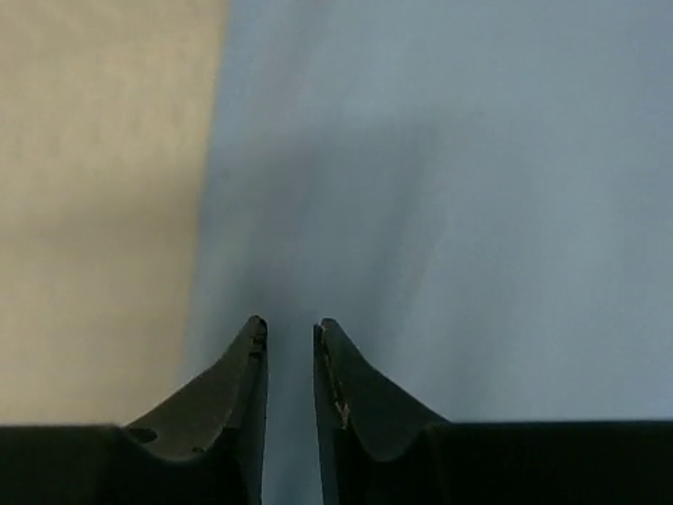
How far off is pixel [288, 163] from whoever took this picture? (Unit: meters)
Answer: 0.172 metres
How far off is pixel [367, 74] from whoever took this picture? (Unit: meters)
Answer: 0.173 metres
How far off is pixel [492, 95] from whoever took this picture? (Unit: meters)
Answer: 0.171 metres
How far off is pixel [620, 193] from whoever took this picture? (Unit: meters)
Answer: 0.169 metres
